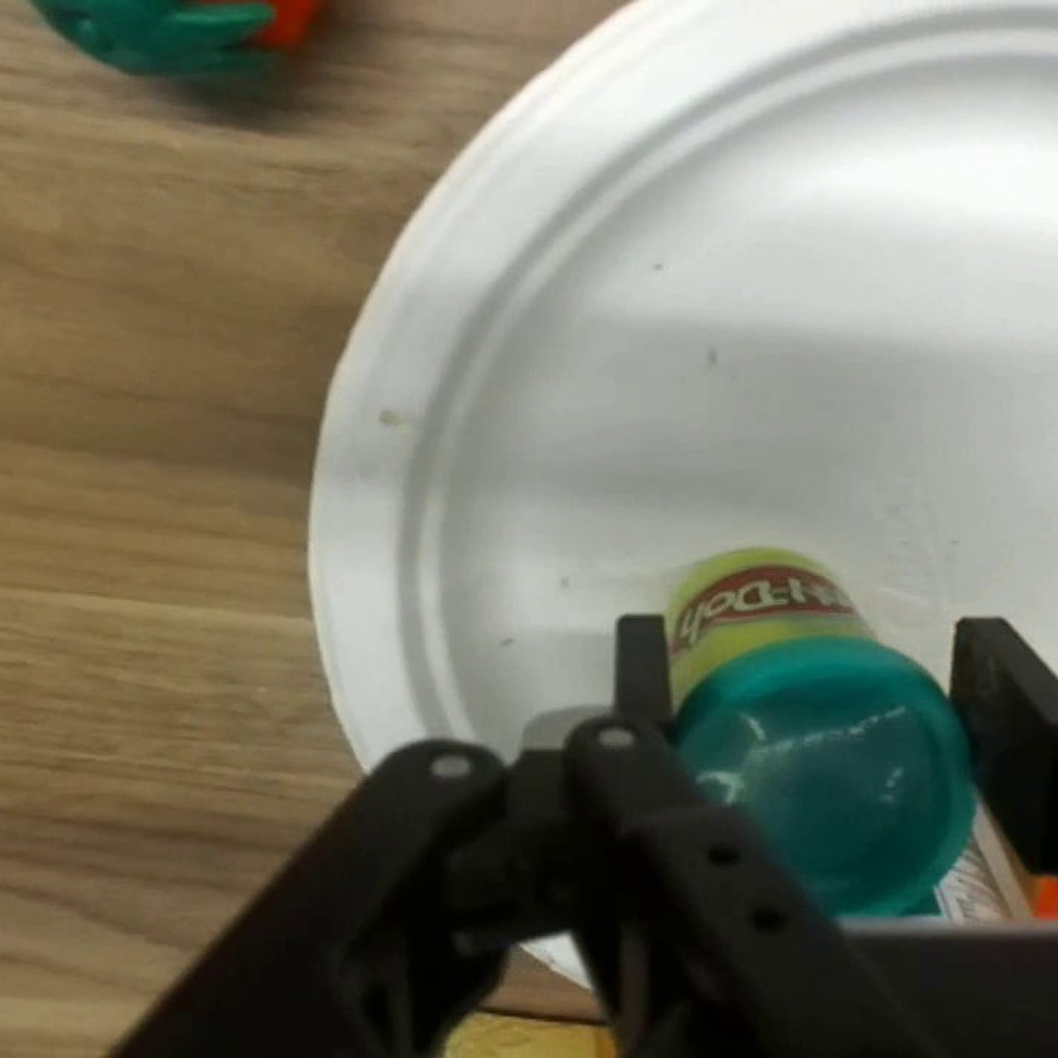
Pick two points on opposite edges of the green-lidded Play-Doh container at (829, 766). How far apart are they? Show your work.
Physical span ~ 6.7 cm
Edge pixels: (676, 590), (952, 866)
Span in the image = sqrt((952 - 676)**2 + (866 - 590)**2) = 390 px
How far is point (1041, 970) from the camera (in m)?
0.091
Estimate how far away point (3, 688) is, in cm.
21.1
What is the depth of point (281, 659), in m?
0.211
